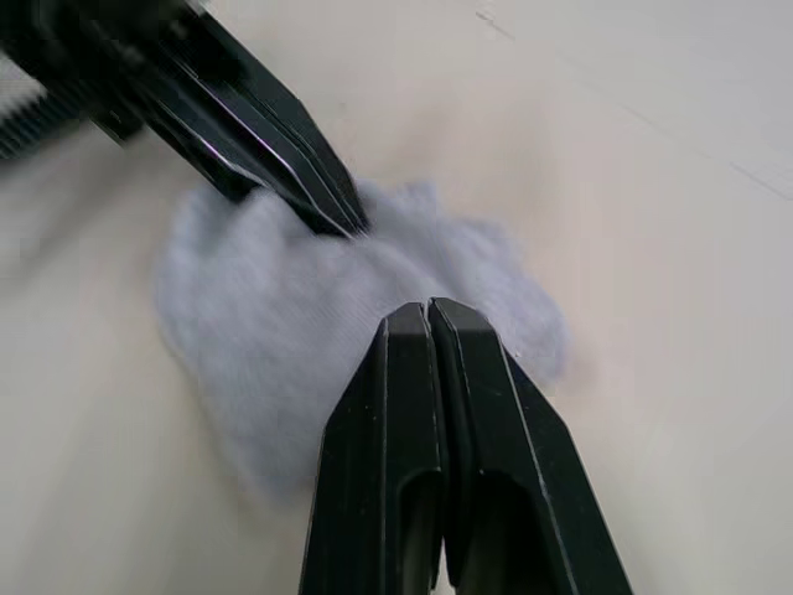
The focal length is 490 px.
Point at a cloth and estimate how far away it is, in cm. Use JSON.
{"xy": [270, 309], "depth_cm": 11.2}
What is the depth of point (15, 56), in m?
0.118
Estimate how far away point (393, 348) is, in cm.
7.0
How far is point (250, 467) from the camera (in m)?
0.097
